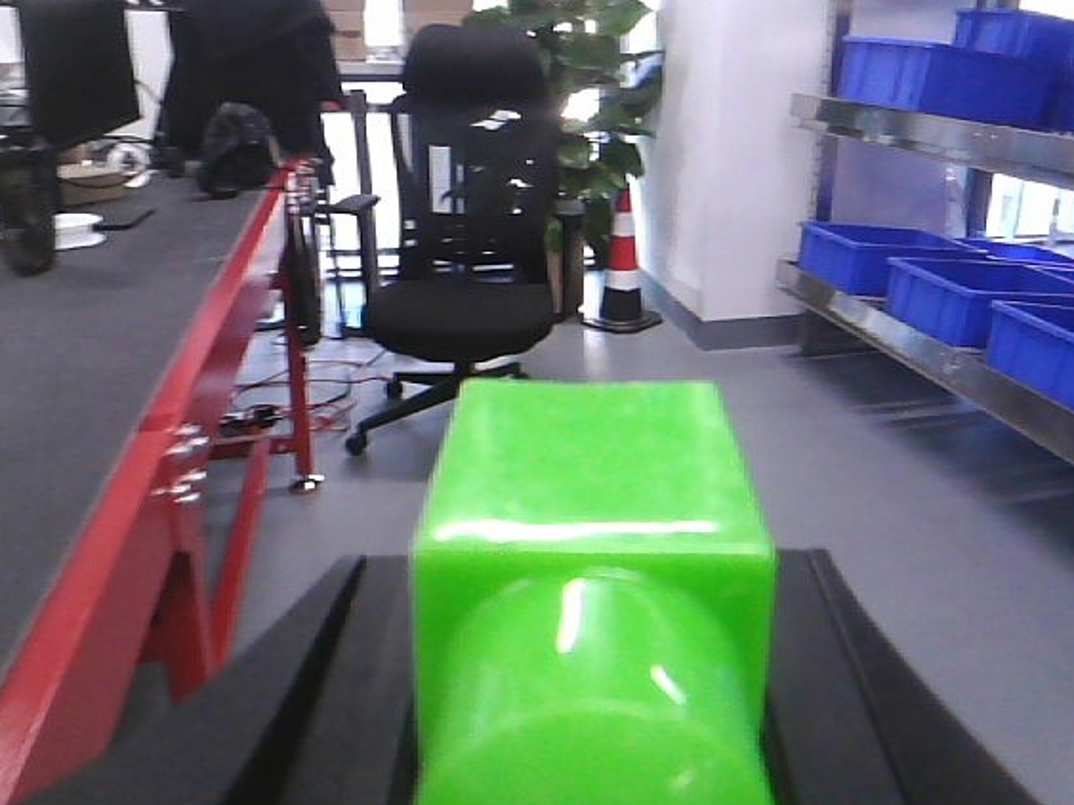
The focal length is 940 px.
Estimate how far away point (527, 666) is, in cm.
7.9
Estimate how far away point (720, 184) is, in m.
2.94
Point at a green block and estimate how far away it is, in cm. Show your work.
Position in the image: (596, 634)
Opposite edges: (413, 612), (771, 612)
Apparent size = 771 - 413 = 358 px
Real size ≈ 3.3 cm
Distance = focal length · real size / apparent size = 940 · 3.3 / 358 = 8.7 cm
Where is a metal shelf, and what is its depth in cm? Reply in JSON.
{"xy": [973, 140], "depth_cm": 209.0}
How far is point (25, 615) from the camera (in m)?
0.62
